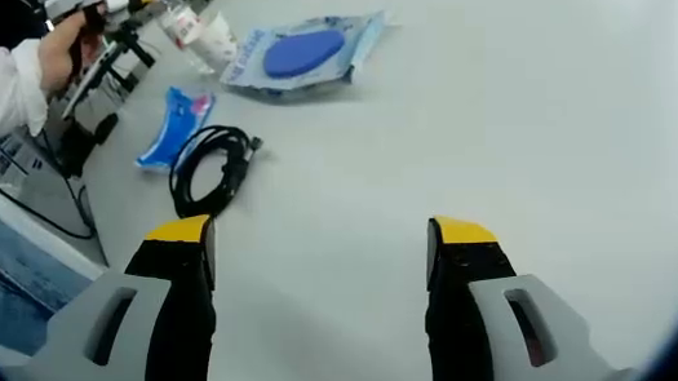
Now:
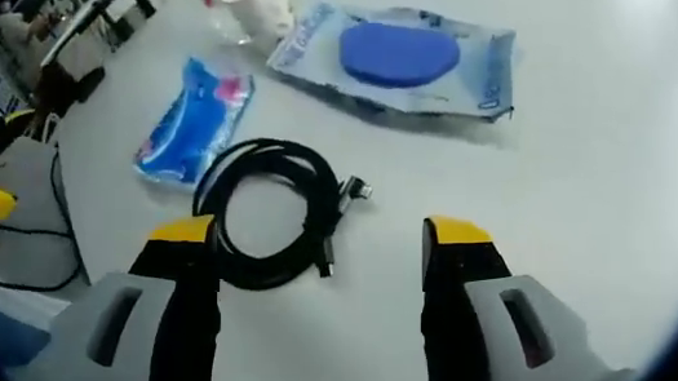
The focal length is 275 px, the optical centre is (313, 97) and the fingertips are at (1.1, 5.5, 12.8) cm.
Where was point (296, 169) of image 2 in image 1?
[228, 142]
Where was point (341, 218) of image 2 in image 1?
[249, 166]
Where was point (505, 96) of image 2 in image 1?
[351, 59]
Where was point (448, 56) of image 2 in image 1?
[333, 44]
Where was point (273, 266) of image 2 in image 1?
[206, 204]
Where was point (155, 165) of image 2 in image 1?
[150, 160]
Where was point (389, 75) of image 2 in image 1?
[290, 69]
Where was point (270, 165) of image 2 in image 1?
[216, 144]
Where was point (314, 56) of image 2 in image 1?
[250, 69]
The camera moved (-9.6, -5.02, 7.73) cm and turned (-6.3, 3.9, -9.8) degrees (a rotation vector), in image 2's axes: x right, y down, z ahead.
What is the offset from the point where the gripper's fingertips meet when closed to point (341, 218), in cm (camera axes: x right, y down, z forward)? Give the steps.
In image 1: (249, 166)
Lens distortion: small
Corrected for the turn = (249, 166) rotated by (6.3, -3.9, 9.8) degrees = (222, 122)
Parallax in x = 222 - 341 = -119 px
Pixels from centre = 222 - 313 = -91 px
Depth = (focal length * move right - pixels from centre * move ahead) / parallax = (275 * (-9.6) - (-91) * 7.73) / (-119) = (-2640 - (-703.43)) / (-119) = -1936.57 / (-119) = 16.3 cm
Right of the camera ≈ 1.8 cm
Down from the camera ≈ 7.8 cm
From the fingertips = (right, down, depth) - fingertips = (1.8, 7.8, 16.3) - (1.1, 5.5, 12.8) = (0.7, 2.3, 3.5) cm
Between the fingers? no
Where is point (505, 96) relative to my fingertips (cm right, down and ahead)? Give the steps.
In image 1: (351, 59)
Lens distortion: too large to triangulate
Depth by eye ≈ 14.2 cm
Right of the camera ≈ 12.1 cm
Down from the camera ≈ -0.1 cm
From the fingertips = (right, down, depth) - fingertips = (12.1, -0.1, 14.2) - (1.1, 5.5, 12.8) = (11.0, -5.6, 1.4) cm
Between the fingers? no
